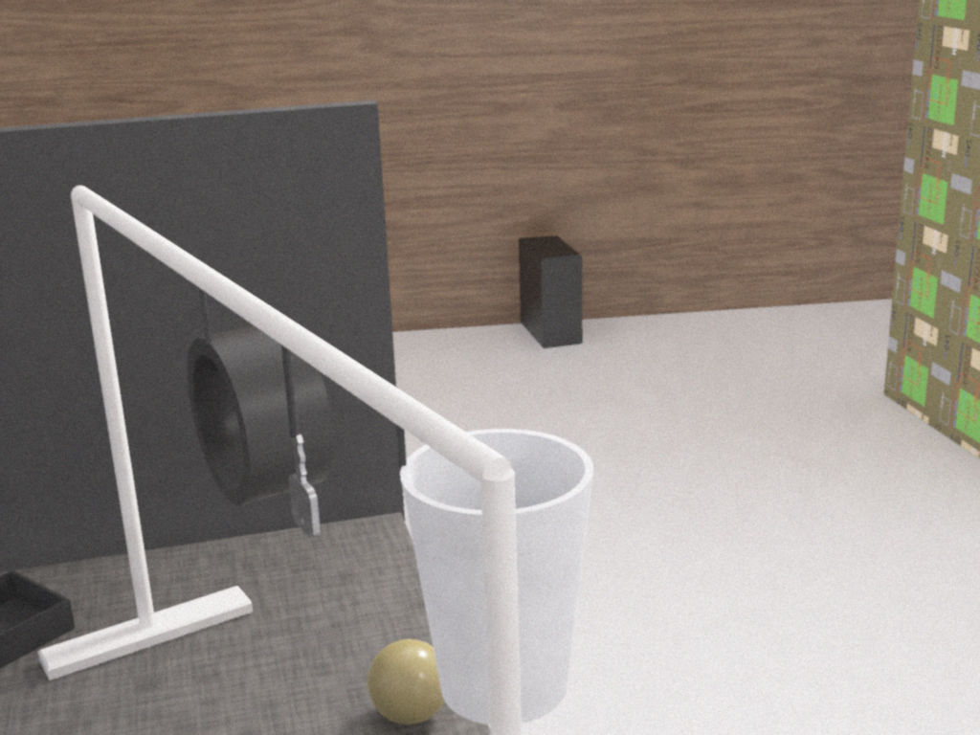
### Not the pixel distance, the real one: how far is the cup seen at [538, 565] from the key seen at [303, 494]?
(1) 34cm (2) 17cm
(2) 17cm

### From the camera, how far is the ball seen at [406, 682]?
(1) 82cm (2) 135cm
(1) 82cm

### Which of the two, the cup seen at [538, 565] or the key seen at [303, 494], is further from the camera?
(1) the key (2) the cup
(1) the key

### Give an estimate of the distance between point [695, 132] and the ball seen at [406, 682].
(1) 288cm (2) 600cm (3) 139cm
(1) 288cm

### Which would the camera see as farther away: point [970, 118] or point [348, 487]?
(1) point [348, 487] (2) point [970, 118]
(2) point [970, 118]

### which of point [291, 495] and point [585, 160] does the camera see from farther away
(1) point [585, 160] (2) point [291, 495]
(1) point [585, 160]

### Under 600cm from the camera, point [695, 132]?
(1) No (2) Yes
(2) Yes

